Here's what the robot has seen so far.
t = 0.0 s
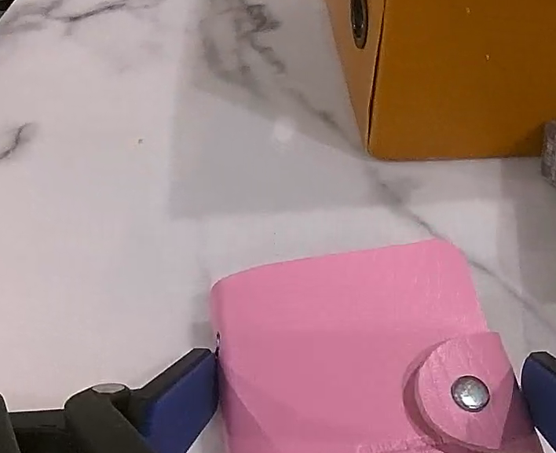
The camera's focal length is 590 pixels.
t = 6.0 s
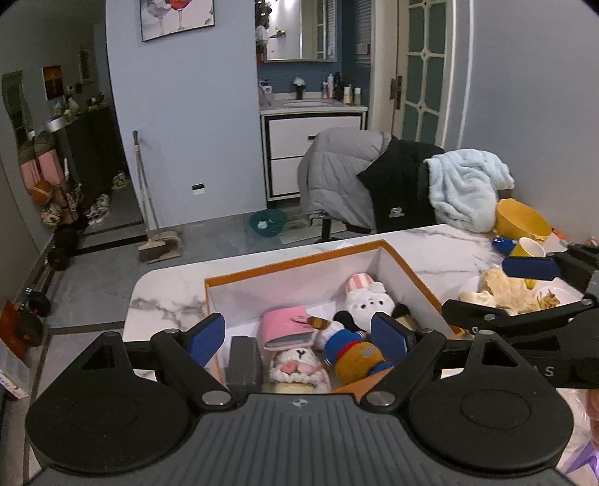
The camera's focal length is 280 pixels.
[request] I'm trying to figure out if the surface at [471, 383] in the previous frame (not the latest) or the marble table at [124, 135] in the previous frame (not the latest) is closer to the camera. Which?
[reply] The surface at [471, 383] in the previous frame (not the latest).
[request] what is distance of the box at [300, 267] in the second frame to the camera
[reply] 426 millimetres.
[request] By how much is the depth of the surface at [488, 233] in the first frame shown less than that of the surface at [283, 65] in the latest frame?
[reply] 1681 millimetres.
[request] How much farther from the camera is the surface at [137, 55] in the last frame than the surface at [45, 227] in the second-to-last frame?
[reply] 922 millimetres.
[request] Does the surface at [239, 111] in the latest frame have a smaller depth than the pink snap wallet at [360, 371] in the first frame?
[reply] No.
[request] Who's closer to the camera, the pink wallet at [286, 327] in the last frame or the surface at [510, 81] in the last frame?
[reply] The pink wallet at [286, 327] in the last frame.
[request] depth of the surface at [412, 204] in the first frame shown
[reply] 208 millimetres.
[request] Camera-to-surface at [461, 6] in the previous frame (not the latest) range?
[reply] 171 millimetres.
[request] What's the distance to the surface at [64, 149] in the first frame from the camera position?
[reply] 236 millimetres.
